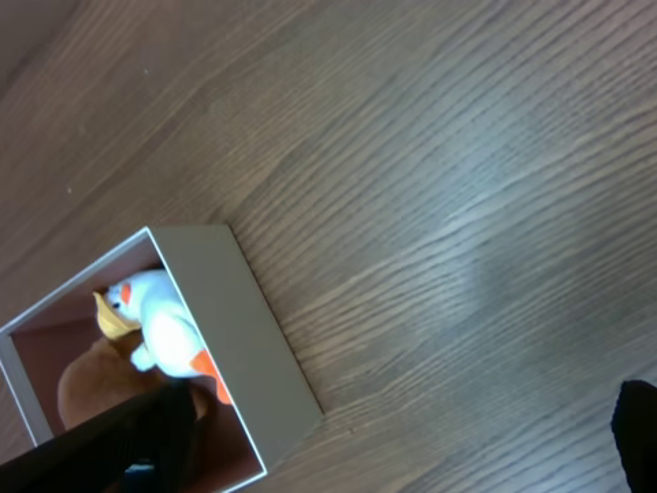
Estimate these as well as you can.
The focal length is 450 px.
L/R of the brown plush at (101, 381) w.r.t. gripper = left
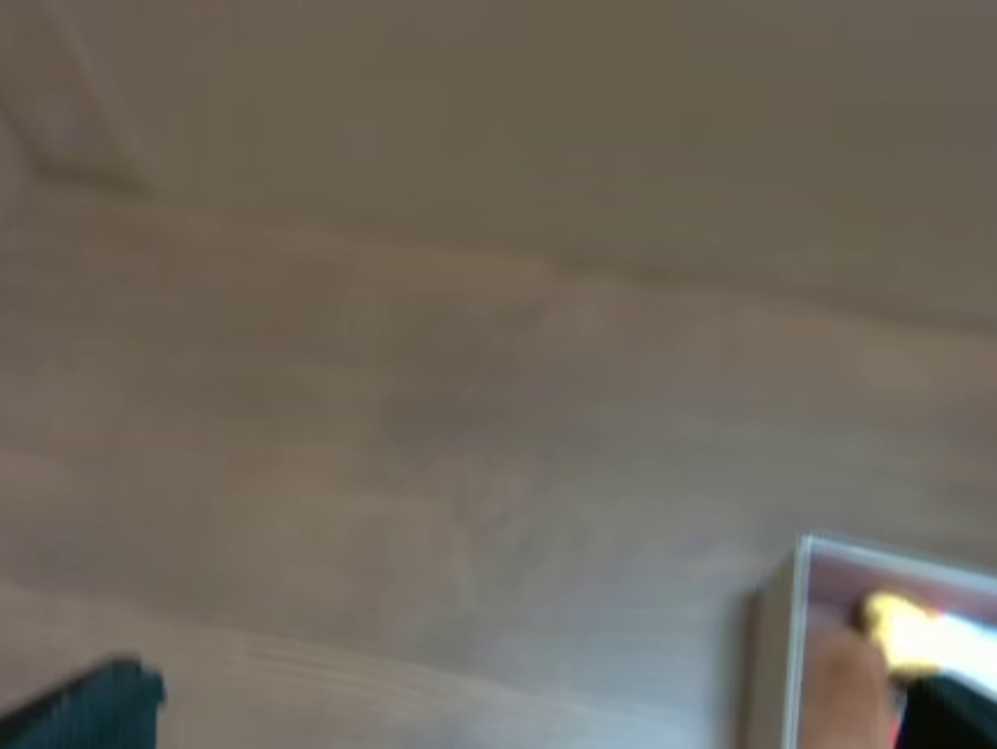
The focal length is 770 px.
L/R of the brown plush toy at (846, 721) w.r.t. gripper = right
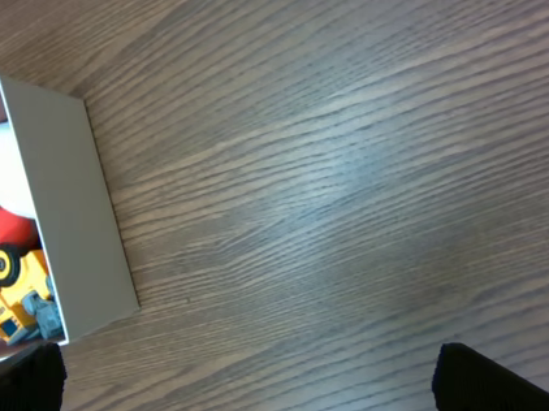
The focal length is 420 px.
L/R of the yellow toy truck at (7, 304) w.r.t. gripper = left
